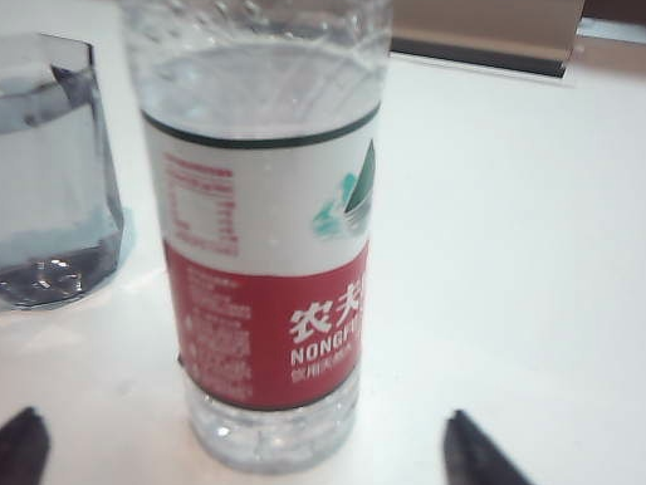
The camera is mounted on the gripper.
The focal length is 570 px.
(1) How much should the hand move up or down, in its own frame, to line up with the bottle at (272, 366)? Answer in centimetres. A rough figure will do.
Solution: It's 4 cm down.
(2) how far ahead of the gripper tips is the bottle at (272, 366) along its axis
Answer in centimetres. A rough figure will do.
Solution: 5 cm or so.
